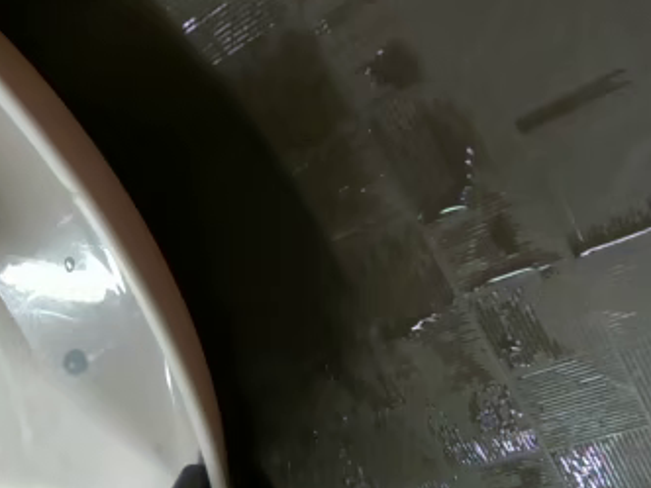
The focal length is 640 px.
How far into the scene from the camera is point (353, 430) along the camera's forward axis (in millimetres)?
89

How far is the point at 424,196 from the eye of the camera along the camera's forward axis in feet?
0.239

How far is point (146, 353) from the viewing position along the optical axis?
0.087 metres

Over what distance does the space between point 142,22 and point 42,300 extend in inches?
1.70

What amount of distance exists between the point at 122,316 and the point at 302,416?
1.14 inches

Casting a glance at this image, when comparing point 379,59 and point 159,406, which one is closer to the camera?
point 379,59

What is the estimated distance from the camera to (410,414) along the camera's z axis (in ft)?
0.282

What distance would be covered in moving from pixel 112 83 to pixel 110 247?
0.80 inches

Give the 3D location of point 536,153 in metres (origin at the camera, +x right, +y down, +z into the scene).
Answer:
(0.021, -0.009, 0.069)

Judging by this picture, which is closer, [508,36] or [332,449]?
[508,36]

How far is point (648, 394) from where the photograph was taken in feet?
0.262

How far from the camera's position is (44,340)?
0.296 feet

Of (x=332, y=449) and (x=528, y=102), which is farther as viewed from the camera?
(x=332, y=449)

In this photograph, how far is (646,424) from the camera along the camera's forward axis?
0.082 metres

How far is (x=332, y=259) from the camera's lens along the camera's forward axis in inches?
3.06

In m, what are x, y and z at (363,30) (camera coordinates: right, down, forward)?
(0.004, -0.021, 0.066)

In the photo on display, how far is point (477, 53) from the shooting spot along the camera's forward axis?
0.216ft

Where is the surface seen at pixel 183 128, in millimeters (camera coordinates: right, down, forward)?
(-17, -13, 73)

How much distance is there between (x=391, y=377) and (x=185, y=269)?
0.030m

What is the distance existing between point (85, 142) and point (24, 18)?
0.61 inches
